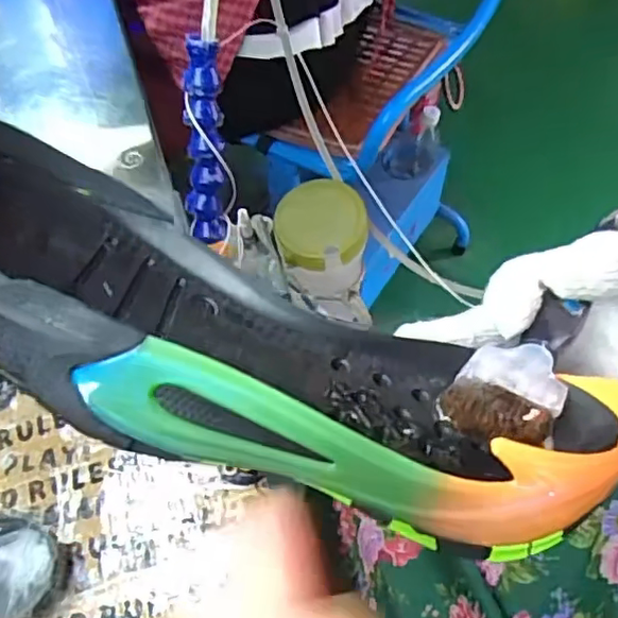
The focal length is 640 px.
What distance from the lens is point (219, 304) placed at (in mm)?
232

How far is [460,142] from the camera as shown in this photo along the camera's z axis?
1.814 metres

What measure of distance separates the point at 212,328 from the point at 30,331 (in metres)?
0.073

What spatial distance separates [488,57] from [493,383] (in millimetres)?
1861

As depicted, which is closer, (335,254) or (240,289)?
(240,289)

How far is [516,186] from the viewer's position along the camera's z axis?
1873 mm

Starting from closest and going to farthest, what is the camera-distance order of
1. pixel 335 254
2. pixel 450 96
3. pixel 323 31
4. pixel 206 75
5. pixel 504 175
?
pixel 206 75 → pixel 335 254 → pixel 323 31 → pixel 450 96 → pixel 504 175

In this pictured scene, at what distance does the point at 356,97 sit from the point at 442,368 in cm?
78.4

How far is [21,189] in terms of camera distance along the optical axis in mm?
216

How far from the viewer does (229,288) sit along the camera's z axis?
233 mm

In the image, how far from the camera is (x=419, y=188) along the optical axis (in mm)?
1189

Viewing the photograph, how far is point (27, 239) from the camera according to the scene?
0.203 meters

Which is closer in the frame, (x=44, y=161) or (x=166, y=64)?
(x=44, y=161)

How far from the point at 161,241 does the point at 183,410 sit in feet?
0.283

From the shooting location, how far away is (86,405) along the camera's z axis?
162mm

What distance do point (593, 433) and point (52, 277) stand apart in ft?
0.611

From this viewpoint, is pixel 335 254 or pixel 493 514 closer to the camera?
pixel 493 514

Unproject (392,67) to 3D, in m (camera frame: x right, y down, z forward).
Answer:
(0.123, -0.357, 0.994)

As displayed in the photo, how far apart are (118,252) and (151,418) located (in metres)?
0.083

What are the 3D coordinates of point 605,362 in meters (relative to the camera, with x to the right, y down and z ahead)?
(0.127, 0.023, 0.277)

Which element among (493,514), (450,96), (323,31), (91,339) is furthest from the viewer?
(450,96)

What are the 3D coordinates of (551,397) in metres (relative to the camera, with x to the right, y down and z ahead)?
(0.084, 0.031, 0.224)

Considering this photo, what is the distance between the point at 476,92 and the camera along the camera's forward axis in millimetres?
1845
